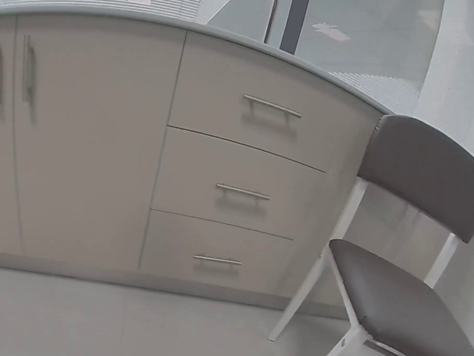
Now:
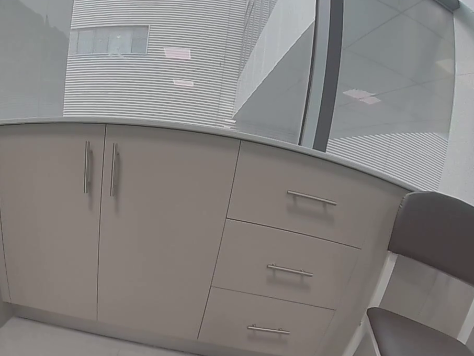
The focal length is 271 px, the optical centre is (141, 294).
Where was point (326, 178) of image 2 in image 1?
[289, 84]
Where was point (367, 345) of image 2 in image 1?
[328, 280]
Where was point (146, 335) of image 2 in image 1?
[82, 268]
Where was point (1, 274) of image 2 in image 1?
out of view
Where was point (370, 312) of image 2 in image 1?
[333, 245]
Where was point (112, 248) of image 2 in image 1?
[31, 168]
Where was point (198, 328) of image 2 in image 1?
[138, 258]
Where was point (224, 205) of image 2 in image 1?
[166, 110]
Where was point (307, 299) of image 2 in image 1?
[262, 225]
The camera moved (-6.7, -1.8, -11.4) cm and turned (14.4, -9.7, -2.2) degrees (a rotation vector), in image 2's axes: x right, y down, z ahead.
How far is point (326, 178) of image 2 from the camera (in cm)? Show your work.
Match in image 1: (289, 84)
Lens distortion: too large to triangulate
Depth by eye ≈ 63.1 cm
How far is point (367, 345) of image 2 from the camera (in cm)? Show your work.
Match in image 1: (328, 280)
Lens distortion: too large to triangulate
Depth by eye ≈ 83.4 cm
